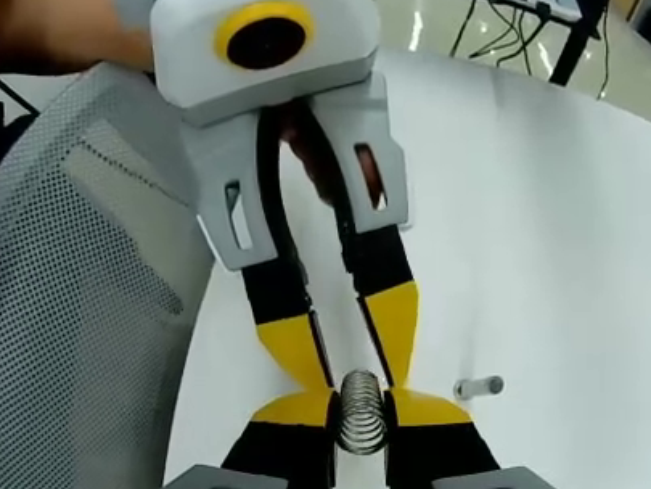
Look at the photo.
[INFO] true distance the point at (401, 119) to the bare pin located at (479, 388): 11 inches
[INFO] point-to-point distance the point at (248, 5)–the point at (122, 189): 8 inches
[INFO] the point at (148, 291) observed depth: 10 inches
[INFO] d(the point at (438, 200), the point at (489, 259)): 3 inches
